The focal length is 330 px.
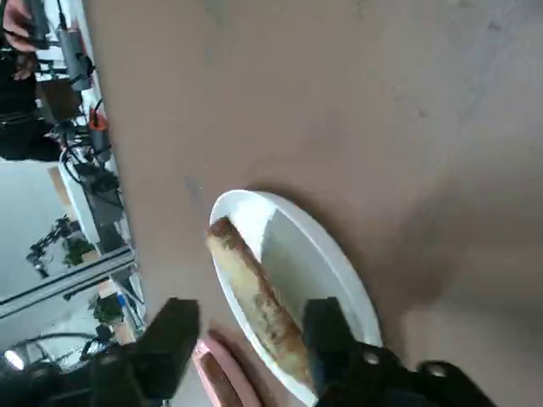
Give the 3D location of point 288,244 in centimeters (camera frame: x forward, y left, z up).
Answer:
(23.1, -1.0, -2.6)

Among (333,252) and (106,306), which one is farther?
(106,306)

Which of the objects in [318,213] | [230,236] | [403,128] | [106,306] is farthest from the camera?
[106,306]

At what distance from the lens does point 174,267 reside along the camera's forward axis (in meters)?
0.556

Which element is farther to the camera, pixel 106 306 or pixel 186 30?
pixel 106 306

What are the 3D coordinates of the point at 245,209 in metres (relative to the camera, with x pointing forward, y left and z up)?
(0.256, 0.022, -0.002)

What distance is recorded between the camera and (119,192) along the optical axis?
718 mm

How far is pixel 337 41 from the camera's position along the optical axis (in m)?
0.147

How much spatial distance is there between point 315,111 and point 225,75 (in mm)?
89

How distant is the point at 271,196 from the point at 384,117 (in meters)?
0.088

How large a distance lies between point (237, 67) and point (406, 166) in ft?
0.432

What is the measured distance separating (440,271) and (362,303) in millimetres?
45

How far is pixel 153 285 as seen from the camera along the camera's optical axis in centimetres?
79.6

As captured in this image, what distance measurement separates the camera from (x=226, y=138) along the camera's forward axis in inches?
10.13

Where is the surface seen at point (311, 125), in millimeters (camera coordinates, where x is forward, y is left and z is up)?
(178, -20, 44)

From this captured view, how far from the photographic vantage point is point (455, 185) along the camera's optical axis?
127mm

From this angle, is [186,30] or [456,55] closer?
[456,55]

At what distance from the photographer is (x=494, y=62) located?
0.104m

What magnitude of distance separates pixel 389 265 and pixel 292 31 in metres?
0.130

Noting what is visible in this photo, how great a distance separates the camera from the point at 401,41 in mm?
124

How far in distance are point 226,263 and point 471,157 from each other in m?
0.163

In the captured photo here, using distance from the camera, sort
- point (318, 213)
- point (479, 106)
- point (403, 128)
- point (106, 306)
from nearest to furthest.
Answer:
point (479, 106) → point (403, 128) → point (318, 213) → point (106, 306)

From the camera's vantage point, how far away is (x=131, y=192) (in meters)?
0.614
